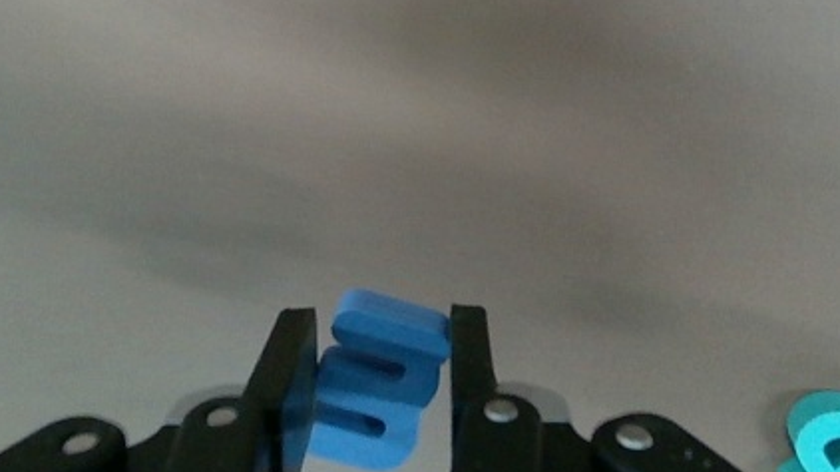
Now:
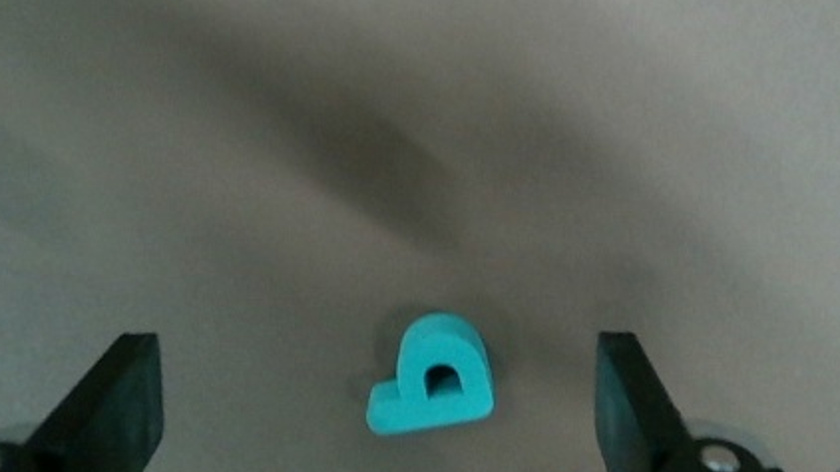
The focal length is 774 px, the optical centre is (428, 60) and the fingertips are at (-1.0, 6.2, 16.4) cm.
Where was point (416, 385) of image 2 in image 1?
[820, 461]
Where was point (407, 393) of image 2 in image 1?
[813, 470]
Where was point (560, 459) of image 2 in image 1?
out of view
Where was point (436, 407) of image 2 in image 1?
out of view
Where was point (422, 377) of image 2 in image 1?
[823, 453]
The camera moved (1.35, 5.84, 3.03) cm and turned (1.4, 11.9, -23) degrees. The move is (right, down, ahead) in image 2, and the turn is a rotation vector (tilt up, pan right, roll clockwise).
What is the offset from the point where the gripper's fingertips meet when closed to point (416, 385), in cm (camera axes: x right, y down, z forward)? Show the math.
In image 1: (820, 461)
Lens distortion: small
Without the rotation = (820, 461) rotated by (-1.4, -11.9, 23) degrees = (465, 547)
Parallax in y = 547 - 385 = 162 px
Pixels from centre = 547 - 60 = 487 px
Depth = (focal length * move down - pixels from centre * move ahead) / parallax = (774 * 5.84 - 487 * 3.03) / 162 = (4520.16 - 1475.61) / 162 = 3044.55 / 162 = 18.8 cm
Right of the camera = (x - centre x) * depth / focal length = (416 - 428) * 18.8 / 774 = -0.3 cm
Down from the camera = (y - centre y) * depth / focal length = (385 - 60) * 18.8 / 774 = 7.9 cm
From the fingertips = (right, down, depth) - fingertips = (-0.3, 7.9, 18.8) - (-1.0, 6.2, 16.4) = (0.7, 1.7, 2.4) cm
Between the fingers? no
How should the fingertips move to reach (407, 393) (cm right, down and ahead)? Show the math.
In image 1: (813, 470)
Lens distortion: small
Without the rotation = (813, 470) rotated by (-1.4, -11.9, 23) degrees = (456, 554)
Parallax in y = 554 - 393 = 161 px
Pixels from centre = 554 - 60 = 494 px
Depth = (focal length * move down - pixels from centre * move ahead) / parallax = (774 * 5.84 - 494 * 3.03) / 161 = (4520.16 - 1496.82) / 161 = 3023.34 / 161 = 18.8 cm
Right of the camera = (x - centre x) * depth / focal length = (407 - 428) * 18.8 / 774 = -0.5 cm
Down from the camera = (y - centre y) * depth / focal length = (393 - 60) * 18.8 / 774 = 8.1 cm
From the fingertips = (right, down, depth) - fingertips = (-0.5, 8.1, 18.8) - (-1.0, 6.2, 16.4) = (0.5, 1.9, 2.4) cm
Between the fingers? no
